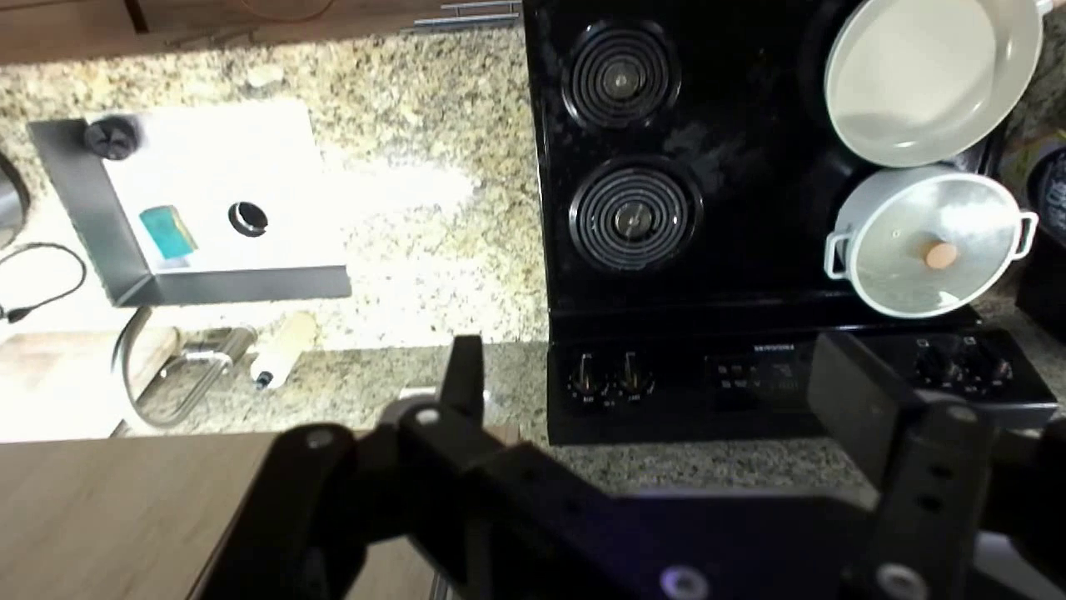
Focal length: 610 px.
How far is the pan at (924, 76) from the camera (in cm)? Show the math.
Physical size ≈ 29.2 cm
Edges: (824, 83), (1028, 83)
Size in the image = 1028 - 824 = 204 px
Distance = focal length · physical size / size in the image = 610 · 29.2 / 204 = 87.3 cm
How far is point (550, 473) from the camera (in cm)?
9.2
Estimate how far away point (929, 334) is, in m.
1.016
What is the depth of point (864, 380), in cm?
13.5
